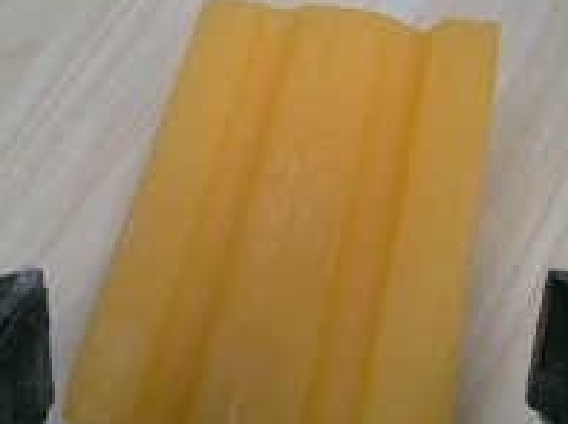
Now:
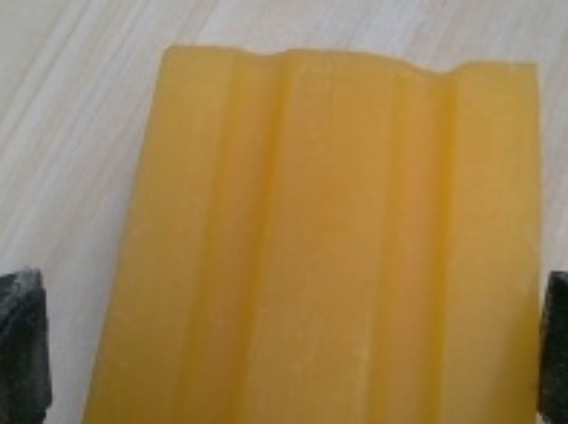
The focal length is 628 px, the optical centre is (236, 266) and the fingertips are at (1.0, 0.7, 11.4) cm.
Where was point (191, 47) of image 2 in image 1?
[226, 0]
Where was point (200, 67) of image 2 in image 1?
[230, 15]
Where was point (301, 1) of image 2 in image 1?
out of view
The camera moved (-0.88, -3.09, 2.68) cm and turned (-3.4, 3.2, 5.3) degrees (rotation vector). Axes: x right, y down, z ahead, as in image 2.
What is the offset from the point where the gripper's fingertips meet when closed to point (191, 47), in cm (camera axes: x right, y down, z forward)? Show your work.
In image 1: (226, 0)
Lens distortion: small
With the camera's turn undone = (226, 0) rotated by (3.4, -3.2, -5.3) degrees = (163, -42)
Disparity in y = -42 - 47 = -89 px
Pixels from centre = -42 - 266 = -308 px
Depth = (focal length * move down - pixels from centre * move ahead) / disparity = (628 * (-3.09) - (-308) * 2.68) / (-89) = (-1940.52 - (-825.44)) / (-89) = -1115.08 / (-89) = 12.5 cm
Right of the camera = (x - centre x) * depth / focal length = (191 - 236) * 12.5 / 628 = -0.9 cm
Down from the camera = (y - centre y) * depth / focal length = (47 - 266) * 12.5 / 628 = -4.4 cm
Offset = (right, down, depth) - fingertips = (-0.9, -4.4, 12.5) - (1.0, 0.7, 11.4) = (-1.9, -5.1, 1.1) cm
Between the fingers? no
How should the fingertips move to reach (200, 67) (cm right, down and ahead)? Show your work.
In image 1: (230, 15)
Lens distortion: small
With the camera's turn undone = (230, 15) rotated by (3.4, -3.2, -5.3) degrees = (169, -27)
Disparity in y = -27 - 67 = -94 px
Pixels from centre = -27 - 266 = -293 px
Depth = (focal length * move down - pixels from centre * move ahead) / disparity = (628 * (-3.09) - (-293) * 2.68) / (-94) = (-1940.52 - (-785.24)) / (-94) = -1155.28 / (-94) = 12.3 cm
Right of the camera = (x - centre x) * depth / focal length = (200 - 236) * 12.3 / 628 = -0.7 cm
Down from the camera = (y - centre y) * depth / focal length = (67 - 266) * 12.3 / 628 = -3.9 cm
Offset = (right, down, depth) - fingertips = (-0.7, -3.9, 12.3) - (1.0, 0.7, 11.4) = (-1.7, -4.6, 0.9) cm
Between the fingers? no
